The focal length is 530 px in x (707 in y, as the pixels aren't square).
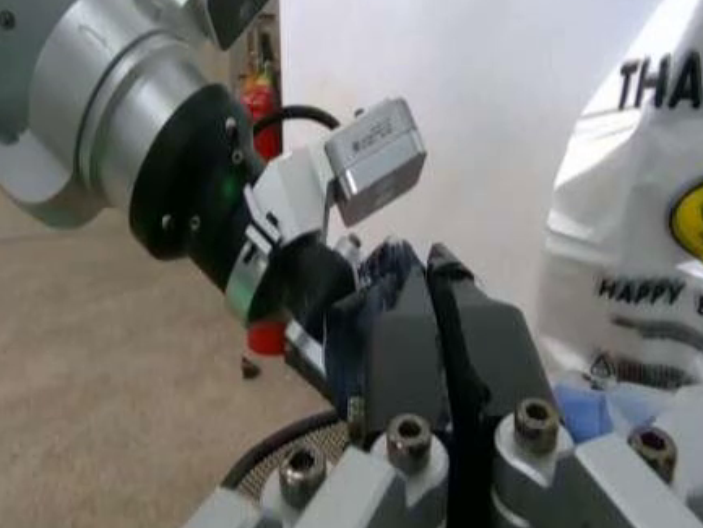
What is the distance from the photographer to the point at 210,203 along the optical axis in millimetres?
231

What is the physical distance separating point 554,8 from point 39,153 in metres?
0.474

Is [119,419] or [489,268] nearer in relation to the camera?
[489,268]

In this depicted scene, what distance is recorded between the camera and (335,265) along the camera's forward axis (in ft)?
0.739

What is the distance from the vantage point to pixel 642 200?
43.7 centimetres

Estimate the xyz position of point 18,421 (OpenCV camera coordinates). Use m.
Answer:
(-0.574, 0.205, 0.930)

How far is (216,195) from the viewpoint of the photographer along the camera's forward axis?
0.230 metres

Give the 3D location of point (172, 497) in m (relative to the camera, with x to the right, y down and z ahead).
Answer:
(-0.253, 0.250, 0.755)

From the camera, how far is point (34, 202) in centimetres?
24.5

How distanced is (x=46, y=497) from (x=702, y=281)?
83.5cm

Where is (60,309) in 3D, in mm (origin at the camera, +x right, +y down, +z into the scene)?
(-727, 86, 1353)

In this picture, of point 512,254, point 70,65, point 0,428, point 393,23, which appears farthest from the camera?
point 0,428

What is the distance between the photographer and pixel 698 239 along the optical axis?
42.5 centimetres

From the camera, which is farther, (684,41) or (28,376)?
(28,376)

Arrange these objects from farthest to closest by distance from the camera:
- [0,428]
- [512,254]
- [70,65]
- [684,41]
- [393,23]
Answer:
[0,428]
[393,23]
[512,254]
[684,41]
[70,65]

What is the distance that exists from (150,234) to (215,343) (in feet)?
3.234

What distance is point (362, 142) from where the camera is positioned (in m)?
0.237

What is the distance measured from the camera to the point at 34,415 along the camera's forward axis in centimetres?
94.3

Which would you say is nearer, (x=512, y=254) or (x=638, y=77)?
(x=638, y=77)

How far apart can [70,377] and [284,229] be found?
1003 mm

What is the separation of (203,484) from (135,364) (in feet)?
1.343

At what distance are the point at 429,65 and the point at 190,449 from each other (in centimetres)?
57.6

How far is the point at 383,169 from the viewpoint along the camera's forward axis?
236mm
